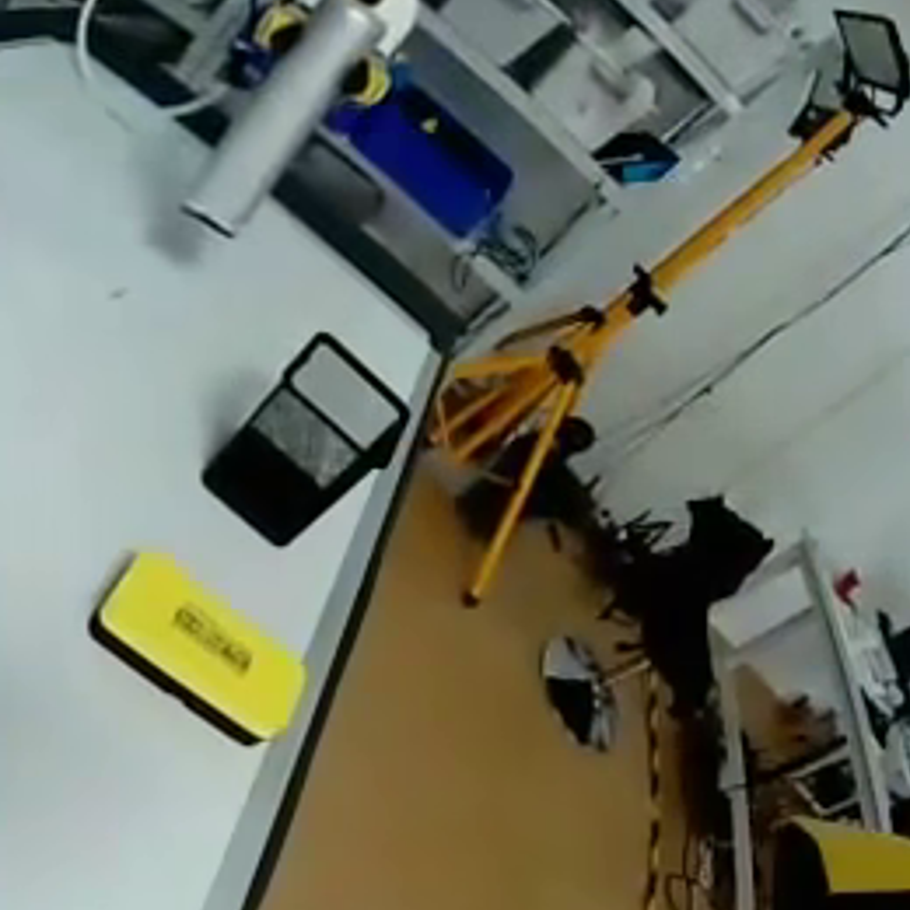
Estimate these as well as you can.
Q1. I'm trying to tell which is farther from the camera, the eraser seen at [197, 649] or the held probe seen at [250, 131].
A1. The held probe.

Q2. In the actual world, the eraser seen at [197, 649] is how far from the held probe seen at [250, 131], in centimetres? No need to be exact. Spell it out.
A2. Thirty-three centimetres.

